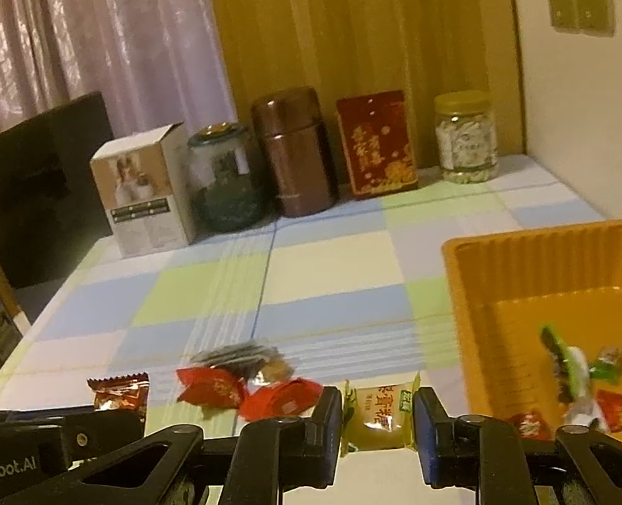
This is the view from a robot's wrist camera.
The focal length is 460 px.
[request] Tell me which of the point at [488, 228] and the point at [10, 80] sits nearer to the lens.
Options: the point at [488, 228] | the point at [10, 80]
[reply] the point at [488, 228]
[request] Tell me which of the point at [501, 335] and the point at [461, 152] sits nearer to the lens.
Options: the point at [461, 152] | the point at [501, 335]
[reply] the point at [501, 335]
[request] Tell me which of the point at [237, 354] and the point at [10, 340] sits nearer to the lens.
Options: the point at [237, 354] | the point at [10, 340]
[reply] the point at [237, 354]
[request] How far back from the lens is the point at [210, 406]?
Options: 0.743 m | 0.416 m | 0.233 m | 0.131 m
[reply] 0.416 m
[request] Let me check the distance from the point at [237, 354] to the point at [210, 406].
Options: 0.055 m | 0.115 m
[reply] 0.055 m
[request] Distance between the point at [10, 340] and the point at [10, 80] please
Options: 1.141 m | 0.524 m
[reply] 1.141 m
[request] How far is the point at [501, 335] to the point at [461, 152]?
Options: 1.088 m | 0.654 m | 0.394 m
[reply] 0.394 m
